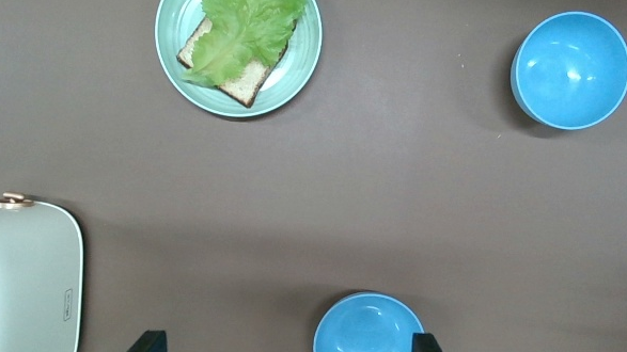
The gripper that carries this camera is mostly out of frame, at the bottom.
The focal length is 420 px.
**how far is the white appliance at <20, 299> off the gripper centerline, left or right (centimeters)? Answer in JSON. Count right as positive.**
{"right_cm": -28.4}

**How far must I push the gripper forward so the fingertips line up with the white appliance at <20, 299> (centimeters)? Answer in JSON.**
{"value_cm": 23.7}

